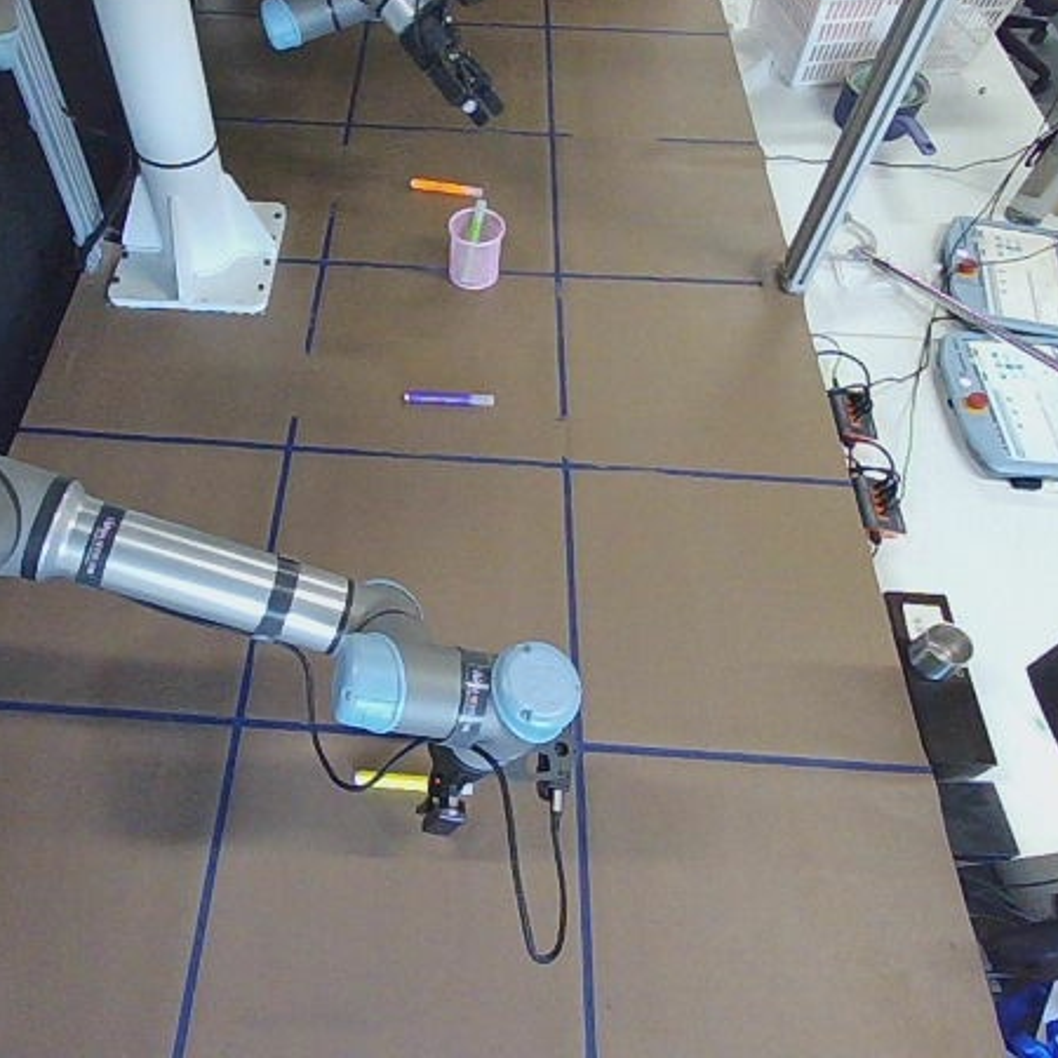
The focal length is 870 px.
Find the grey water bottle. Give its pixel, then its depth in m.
(1042, 179), 1.617 m
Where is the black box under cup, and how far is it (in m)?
(951, 715), 1.065 m
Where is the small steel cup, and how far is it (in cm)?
(936, 654), 107.7 cm
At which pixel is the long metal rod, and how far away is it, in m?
(896, 273), 1.590 m
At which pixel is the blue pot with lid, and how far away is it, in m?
(906, 125), 1.761 m
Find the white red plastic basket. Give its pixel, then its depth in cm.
(828, 3), 180.4 cm
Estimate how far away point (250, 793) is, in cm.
97.7
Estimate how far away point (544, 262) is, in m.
1.483
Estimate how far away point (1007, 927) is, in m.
0.972
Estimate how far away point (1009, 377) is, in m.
1.448
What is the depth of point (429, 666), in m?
0.688
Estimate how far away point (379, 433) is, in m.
1.268
